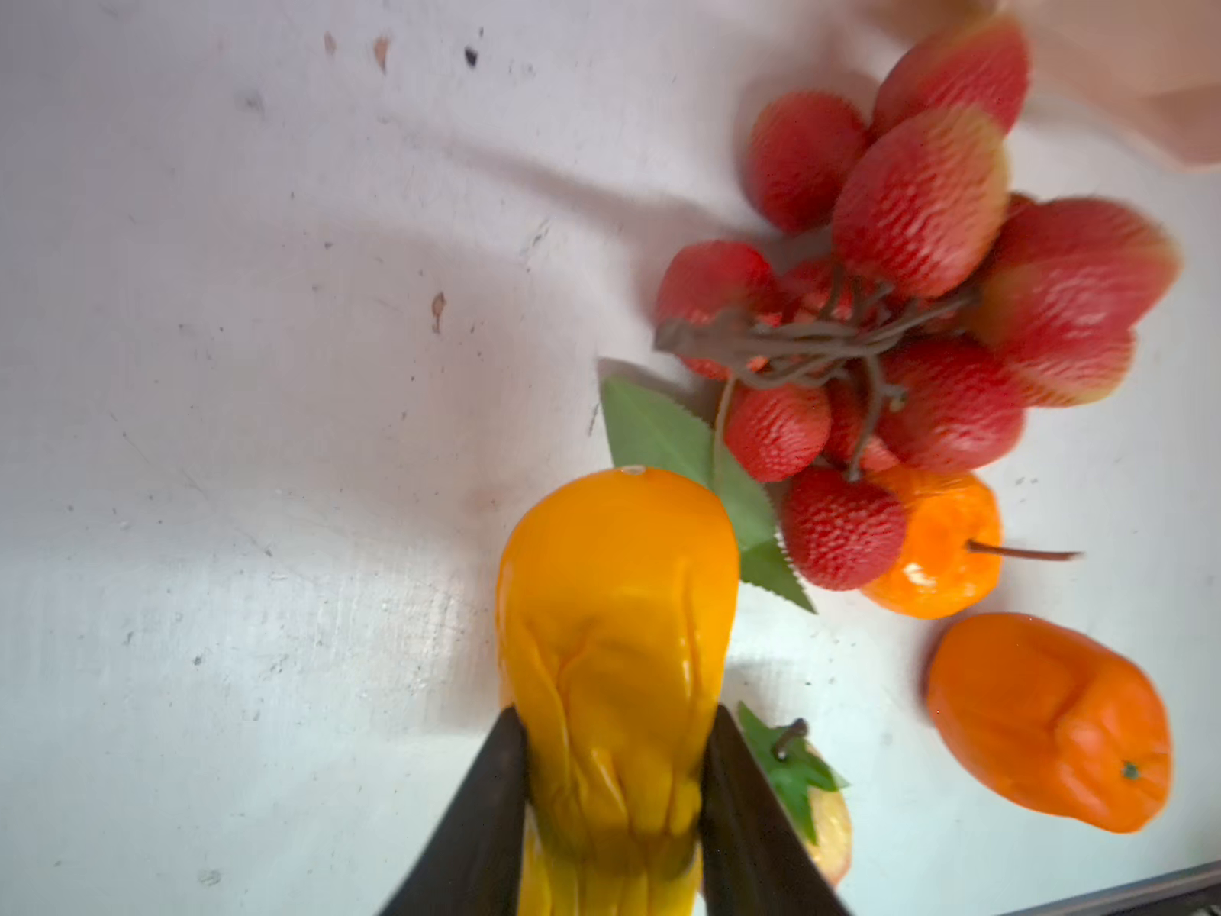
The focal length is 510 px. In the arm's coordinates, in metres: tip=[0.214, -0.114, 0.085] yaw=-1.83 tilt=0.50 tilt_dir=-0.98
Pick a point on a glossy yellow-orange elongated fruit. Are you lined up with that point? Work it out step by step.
Glossy yellow-orange elongated fruit: pixel (607, 831)
Where the gripper would land: (598, 746)
Gap right in the picture: about -0.005 m
Gap up in the picture: about -0.001 m
Picture right, in the arm's axes = (cos(yaw), sin(yaw)) = (cos(-1.83), sin(-1.83)) = (-0.256, -0.967)
Picture up, in the arm's axes = (-sin(yaw), cos(yaw)) = (0.967, -0.256)
Move = gap right * picture right + gap up * picture up = -0.005 * (-0.256, -0.967) + (-0.001) * (0.967, -0.256) = (0.000, 0.005) m
New position = tip + move = (0.214, -0.114) + (0.000, 0.005) = (0.214, -0.109) m
Length of the move = sqrt(0.000^2 + 0.005^2) = 0.005 m
Lined up (within 0.02 m)? 0.005 < 0.02, so yes
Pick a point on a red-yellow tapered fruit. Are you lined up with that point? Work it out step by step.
Red-yellow tapered fruit: pixel (922, 201)
Where the gripper would land: (598, 746)
Gap right in the picture: about 0.080 m
Gap up in the picture: about 0.101 m
Picture right, in the arm's axes = (cos(yaw), sin(yaw)) = (cos(-1.83), sin(-1.83)) = (-0.256, -0.967)
Picture up, in the arm's axes = (-sin(yaw), cos(yaw)) = (0.967, -0.256)
Move = gap right * picture right + gap up * picture up = 0.080 * (-0.256, -0.967) + 0.101 * (0.967, -0.256) = (0.077, -0.103) m
New position = tip + move = (0.214, -0.114) + (0.077, -0.103) = (0.291, -0.217) m
Length of the move = sqrt(0.077^2 + (-0.103)^2) = 0.129 m
Lined up (within 0.02 m)? 0.129 >= 0.02, so no
